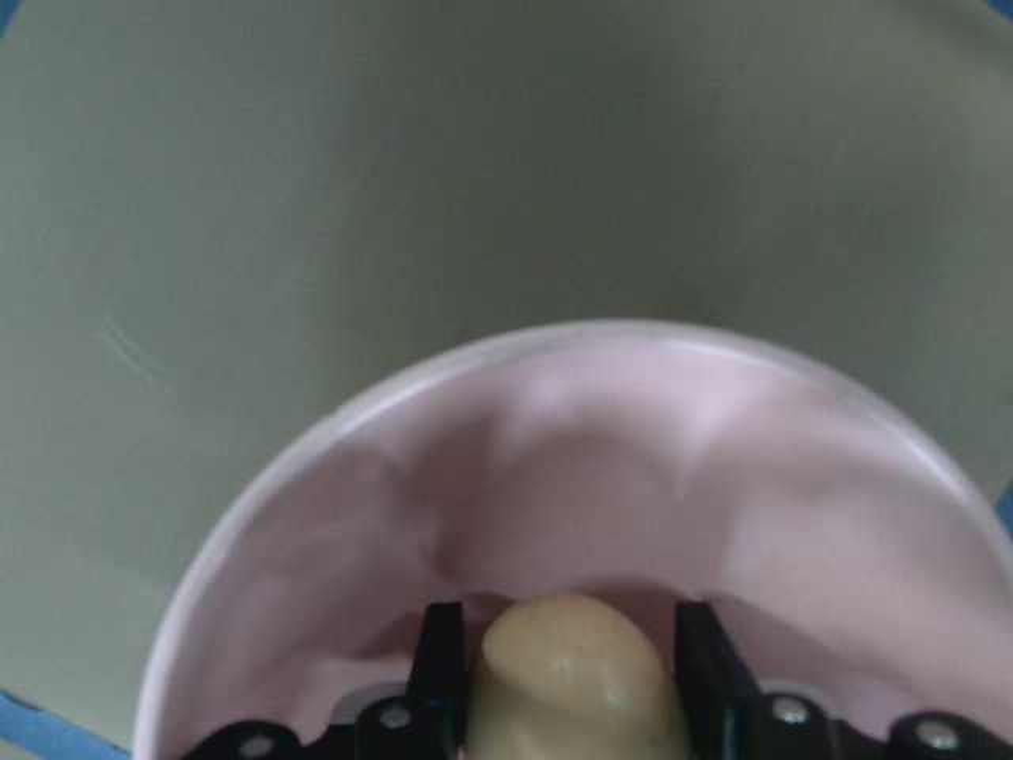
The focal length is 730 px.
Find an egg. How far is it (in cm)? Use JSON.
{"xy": [572, 684], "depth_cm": 12.3}
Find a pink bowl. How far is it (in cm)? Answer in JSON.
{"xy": [644, 466], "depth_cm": 14.2}
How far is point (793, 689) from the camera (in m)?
0.117
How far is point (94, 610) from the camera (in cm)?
15.3
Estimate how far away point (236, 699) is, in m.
0.123
